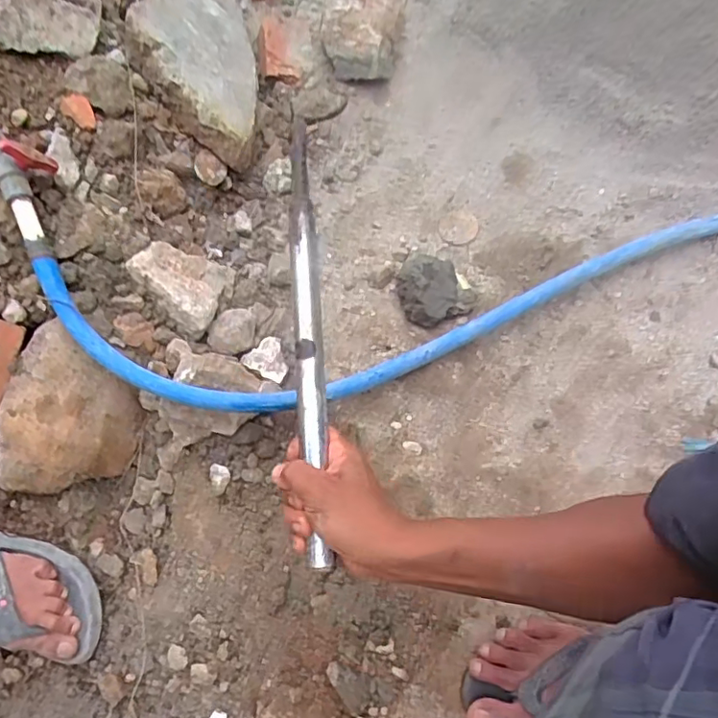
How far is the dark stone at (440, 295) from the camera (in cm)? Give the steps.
Edge pixels: (395, 292), (474, 292)
Real size ≈ 10.6 cm
Size in pixels = 474 - 395 = 79 px
Focal length ≈ 570 px
Depth = focal length · real size / size in pixels = 570 · 10.6 / 79 = 76.5 cm
